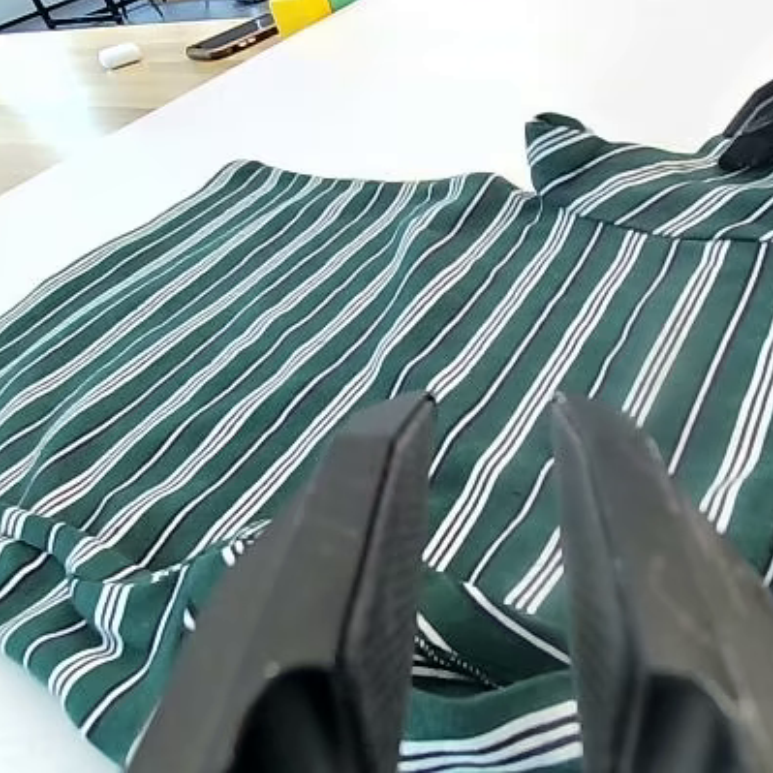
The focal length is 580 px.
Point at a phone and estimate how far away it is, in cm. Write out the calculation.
Location: (243, 33)
Edges: (190, 59), (274, 22)
Apparent size = sqrt((274 - 190)^2 + (59 - 22)^2) = 92 px
Actual size: about 11.6 cm
Distance = focal length * actual size / apparent size = 580 * 11.6 / 92 = 73.1 cm
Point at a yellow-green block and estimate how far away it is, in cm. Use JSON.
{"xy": [309, 2], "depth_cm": 70.6}
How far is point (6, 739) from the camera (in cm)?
16.2
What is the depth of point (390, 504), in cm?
6.8
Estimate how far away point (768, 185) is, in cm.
28.4
